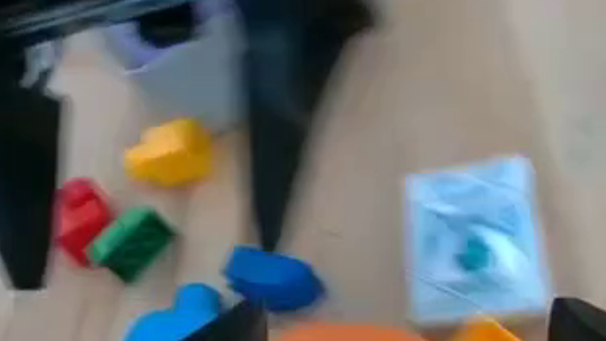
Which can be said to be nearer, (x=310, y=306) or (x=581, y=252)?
(x=581, y=252)

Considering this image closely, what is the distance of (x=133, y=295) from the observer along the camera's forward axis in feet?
1.35

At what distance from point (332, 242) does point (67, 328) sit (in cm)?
18.8

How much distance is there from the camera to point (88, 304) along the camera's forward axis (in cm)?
42.2

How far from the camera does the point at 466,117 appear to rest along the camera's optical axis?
388 mm

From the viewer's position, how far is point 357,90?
1.457 feet

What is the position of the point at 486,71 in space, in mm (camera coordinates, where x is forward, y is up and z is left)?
(406, 64, -119)

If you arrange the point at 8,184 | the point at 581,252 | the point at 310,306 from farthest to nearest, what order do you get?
the point at 310,306 > the point at 581,252 > the point at 8,184

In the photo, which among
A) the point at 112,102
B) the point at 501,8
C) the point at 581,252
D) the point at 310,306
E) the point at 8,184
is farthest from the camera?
the point at 112,102

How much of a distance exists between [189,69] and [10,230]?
0.833 feet

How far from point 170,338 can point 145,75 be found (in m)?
0.18

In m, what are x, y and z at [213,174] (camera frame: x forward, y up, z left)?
(0.452, -0.003, 0.063)

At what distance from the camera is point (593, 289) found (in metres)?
0.29

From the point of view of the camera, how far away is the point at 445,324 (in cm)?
29.3

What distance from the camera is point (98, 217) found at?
43.8 cm

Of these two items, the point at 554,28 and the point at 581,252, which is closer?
the point at 581,252

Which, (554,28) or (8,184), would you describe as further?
(554,28)

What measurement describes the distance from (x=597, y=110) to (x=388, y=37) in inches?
6.56

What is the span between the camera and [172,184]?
1.516 feet

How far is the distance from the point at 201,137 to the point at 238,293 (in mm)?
145

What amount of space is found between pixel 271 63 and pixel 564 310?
0.312 feet

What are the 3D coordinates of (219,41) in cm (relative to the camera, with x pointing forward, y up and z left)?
(42.6, 8.4, 5.4)

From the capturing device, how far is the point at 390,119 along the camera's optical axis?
1.358 ft
